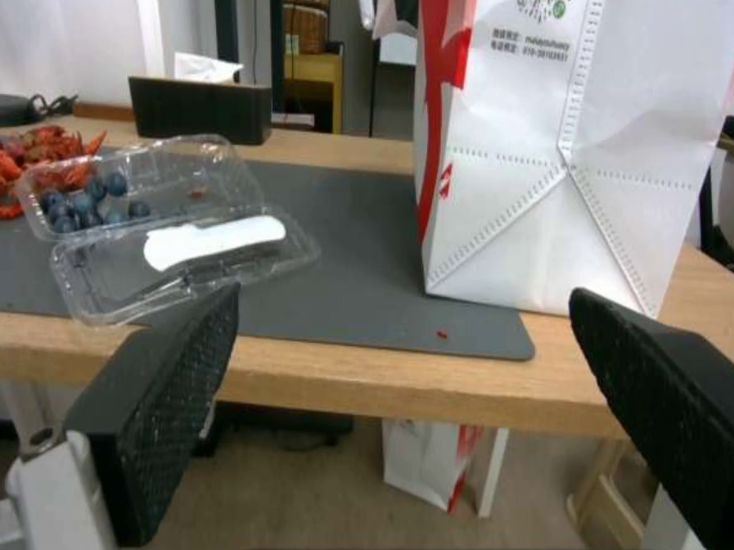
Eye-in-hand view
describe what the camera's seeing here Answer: A wooden table seen between two black gripper fingers, with a dark grey mat, an open clear plastic container of blueberries, a pile of red crayfish and a big white and red paper bag on it.
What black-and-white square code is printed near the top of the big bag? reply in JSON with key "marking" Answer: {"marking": "QR-style code"}
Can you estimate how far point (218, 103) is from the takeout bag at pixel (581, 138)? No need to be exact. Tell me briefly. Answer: Roughly 25 inches in a straight line.
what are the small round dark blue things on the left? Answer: They look like blueberries in a clear plastic container.
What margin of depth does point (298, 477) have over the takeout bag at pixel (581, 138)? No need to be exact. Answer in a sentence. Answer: I'd say 33 inches.
